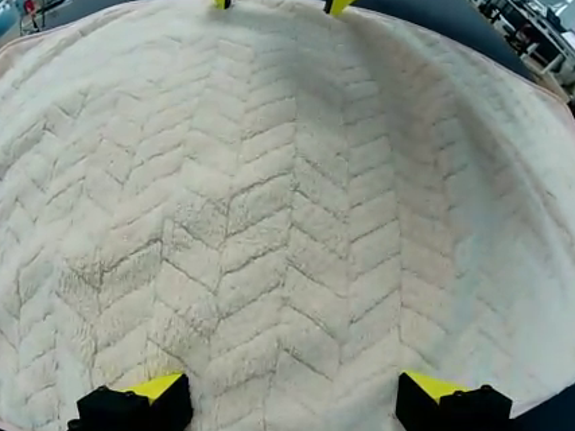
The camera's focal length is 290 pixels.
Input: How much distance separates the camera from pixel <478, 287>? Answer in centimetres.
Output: About 11.8 centimetres.
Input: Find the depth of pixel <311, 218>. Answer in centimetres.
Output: About 11.7 centimetres.
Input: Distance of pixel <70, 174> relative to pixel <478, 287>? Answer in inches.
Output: About 8.4 inches.
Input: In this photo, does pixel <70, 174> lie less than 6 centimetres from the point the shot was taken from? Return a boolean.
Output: False
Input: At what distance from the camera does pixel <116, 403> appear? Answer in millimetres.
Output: About 56 millimetres.
